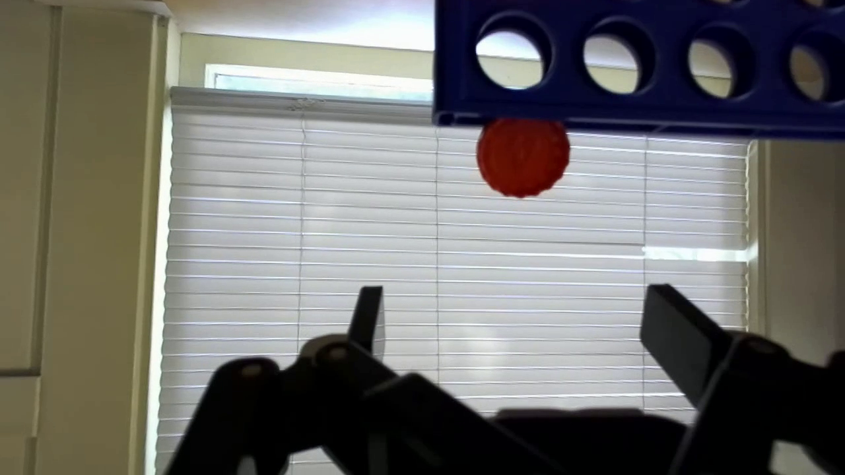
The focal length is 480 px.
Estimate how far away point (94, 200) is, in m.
0.637
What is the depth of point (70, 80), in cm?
64.0
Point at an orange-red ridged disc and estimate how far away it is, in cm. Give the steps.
Pixel: (523, 146)
Endpoints: (476, 155), (568, 161)
Apparent size = √((568 − 476)² + (161 − 155)²) = 92 px
True size ≈ 3.1 cm
Distance from the camera = focal length × true size ÷ apparent size = 480 × 3.1 ÷ 92 = 16.2 cm
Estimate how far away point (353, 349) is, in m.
0.115
